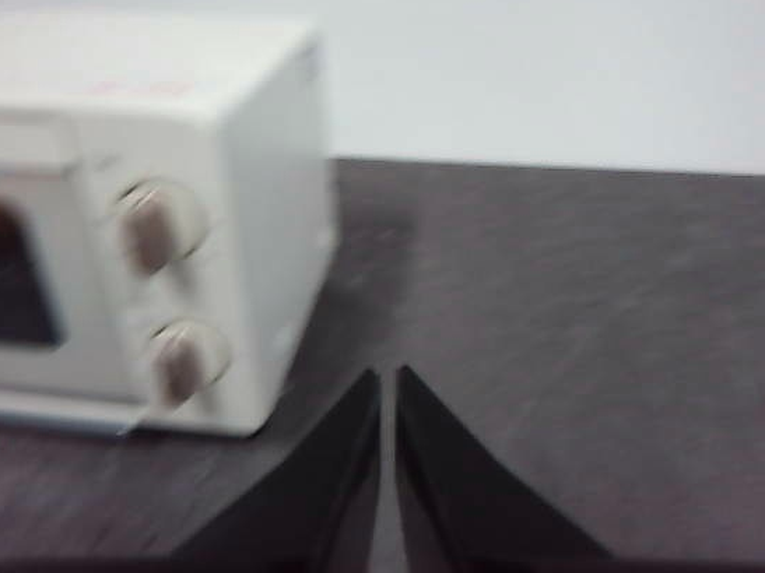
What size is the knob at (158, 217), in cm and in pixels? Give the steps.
Physical span ≈ 3.7 cm
Endpoints: (141, 183), (179, 259)
Apparent span = sqrt((179 - 141)^2 + (259 - 183)^2) = 85 px
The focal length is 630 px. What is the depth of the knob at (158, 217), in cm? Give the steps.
Depth = focal length * physical span / apparent span = 630 * 3.7 / 85 = 27.4 cm
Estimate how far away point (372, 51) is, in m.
0.70
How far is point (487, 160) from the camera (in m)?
0.75
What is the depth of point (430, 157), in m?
0.76
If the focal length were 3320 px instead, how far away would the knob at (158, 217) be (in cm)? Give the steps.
Depth = focal length * physical span / apparent span = 3320 * 3.7 / 85 = 144.5 cm
